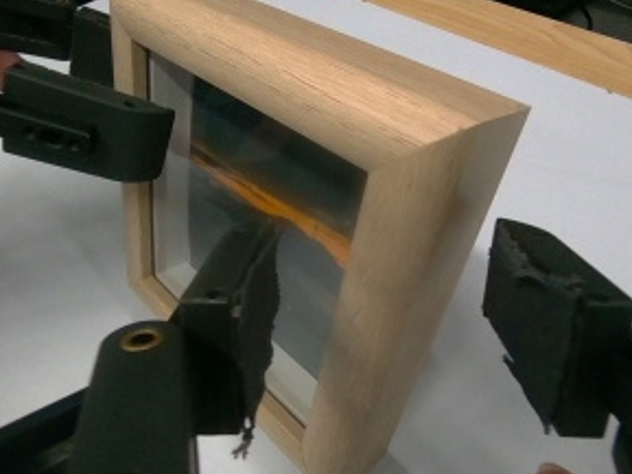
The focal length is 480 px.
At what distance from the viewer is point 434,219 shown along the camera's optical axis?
0.089 metres

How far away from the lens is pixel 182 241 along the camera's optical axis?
0.577 feet

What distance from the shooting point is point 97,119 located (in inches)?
4.93

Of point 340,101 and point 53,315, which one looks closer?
point 340,101

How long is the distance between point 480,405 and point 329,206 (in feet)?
0.313

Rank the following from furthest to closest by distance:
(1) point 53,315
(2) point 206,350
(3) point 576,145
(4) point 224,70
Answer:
(3) point 576,145 > (1) point 53,315 > (4) point 224,70 > (2) point 206,350

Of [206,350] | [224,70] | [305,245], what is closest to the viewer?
[206,350]

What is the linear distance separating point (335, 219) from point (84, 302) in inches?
5.73

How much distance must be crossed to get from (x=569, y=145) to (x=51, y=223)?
0.896ft

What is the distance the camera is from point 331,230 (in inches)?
4.91

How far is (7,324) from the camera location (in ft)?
0.696

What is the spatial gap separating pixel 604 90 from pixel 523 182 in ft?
0.317

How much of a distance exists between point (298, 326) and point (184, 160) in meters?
0.070

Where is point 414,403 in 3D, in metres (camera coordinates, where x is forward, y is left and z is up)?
(0.168, -0.035, -0.059)

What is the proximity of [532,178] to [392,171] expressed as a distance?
0.172 m

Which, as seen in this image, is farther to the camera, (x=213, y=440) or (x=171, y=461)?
(x=213, y=440)

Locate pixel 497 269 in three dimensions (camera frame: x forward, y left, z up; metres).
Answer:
(0.092, -0.036, -0.006)

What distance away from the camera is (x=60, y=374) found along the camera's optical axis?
0.633 ft

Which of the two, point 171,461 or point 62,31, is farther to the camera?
point 62,31

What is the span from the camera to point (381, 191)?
9.1 centimetres

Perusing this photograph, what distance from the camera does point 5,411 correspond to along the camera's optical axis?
185mm

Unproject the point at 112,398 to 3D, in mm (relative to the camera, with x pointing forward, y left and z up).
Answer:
(54, 23, -18)

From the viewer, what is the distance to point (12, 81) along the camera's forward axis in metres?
0.118
